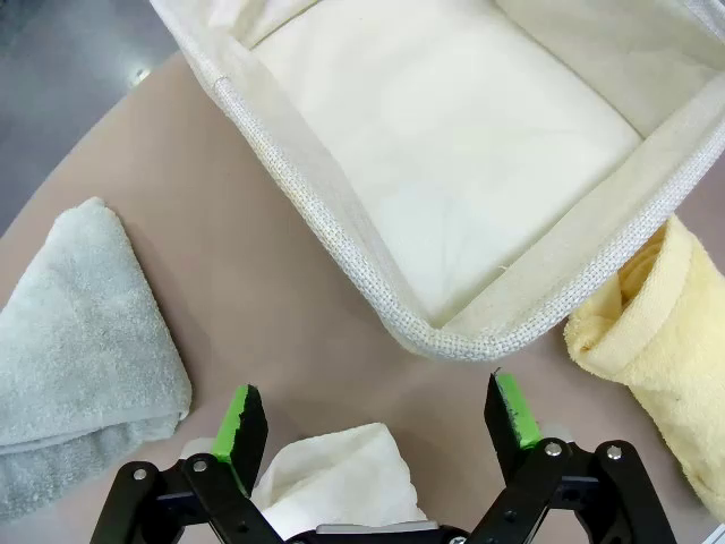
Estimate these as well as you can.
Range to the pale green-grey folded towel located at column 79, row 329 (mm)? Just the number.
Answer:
188
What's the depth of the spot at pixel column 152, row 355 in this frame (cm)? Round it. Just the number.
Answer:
22
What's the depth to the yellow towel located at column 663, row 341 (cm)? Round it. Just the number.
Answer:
15
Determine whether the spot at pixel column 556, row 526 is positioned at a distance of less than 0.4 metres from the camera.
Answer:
yes
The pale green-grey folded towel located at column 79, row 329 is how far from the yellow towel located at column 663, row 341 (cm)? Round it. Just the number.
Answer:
30
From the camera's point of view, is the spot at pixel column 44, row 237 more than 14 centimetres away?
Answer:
yes
